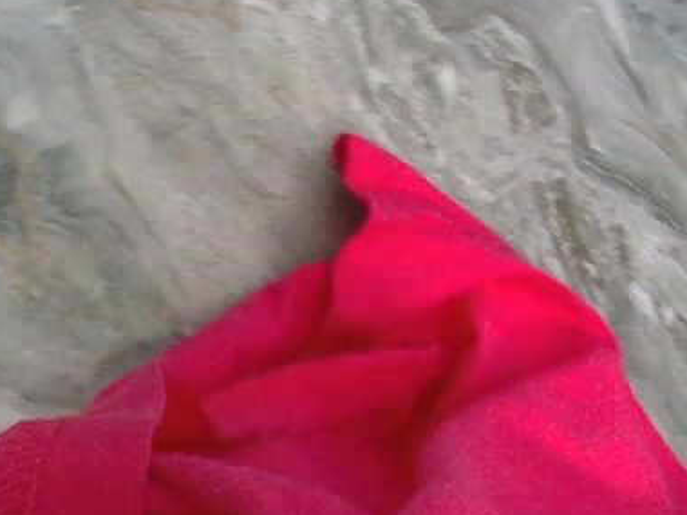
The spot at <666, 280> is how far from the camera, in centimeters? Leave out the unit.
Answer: 52.4
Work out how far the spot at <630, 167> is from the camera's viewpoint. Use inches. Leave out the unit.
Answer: 20.2
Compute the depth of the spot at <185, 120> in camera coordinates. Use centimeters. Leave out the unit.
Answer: 30.4
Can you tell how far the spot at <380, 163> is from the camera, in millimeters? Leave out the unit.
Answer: 347
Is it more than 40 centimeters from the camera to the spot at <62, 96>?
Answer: no
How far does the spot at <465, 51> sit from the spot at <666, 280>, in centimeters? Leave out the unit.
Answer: 23.4
